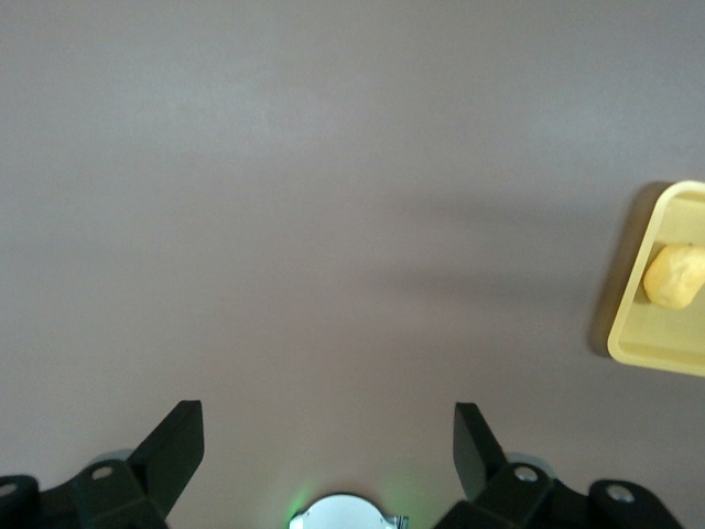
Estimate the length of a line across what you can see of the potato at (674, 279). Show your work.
Real span ~ 8.5 cm
Edges: (674, 245), (674, 309)
Span in pixels = 309 - 245 = 64 px
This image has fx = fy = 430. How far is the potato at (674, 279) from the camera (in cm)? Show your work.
Depth = focal length * real span / span in pixels = 430 * 8.5 / 64 = 57.1 cm
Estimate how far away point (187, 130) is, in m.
0.573
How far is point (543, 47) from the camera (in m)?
0.526
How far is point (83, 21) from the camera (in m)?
0.548
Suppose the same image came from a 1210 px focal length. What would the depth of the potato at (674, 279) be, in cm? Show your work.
Depth = focal length * real span / span in pixels = 1210 * 8.5 / 64 = 160.7 cm
